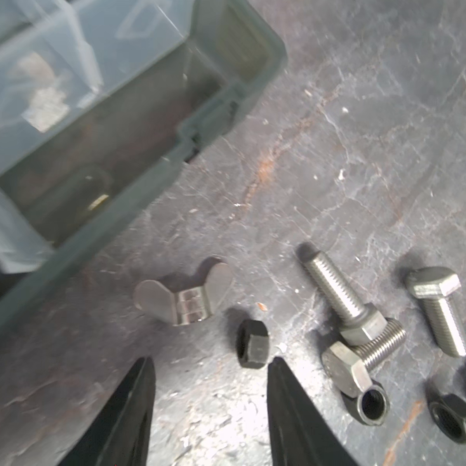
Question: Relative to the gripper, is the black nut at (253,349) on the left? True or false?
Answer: False

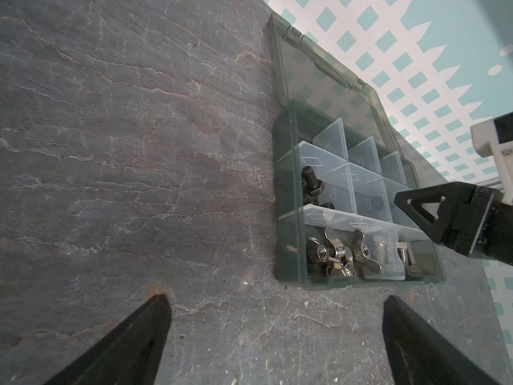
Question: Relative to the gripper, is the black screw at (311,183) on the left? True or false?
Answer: False

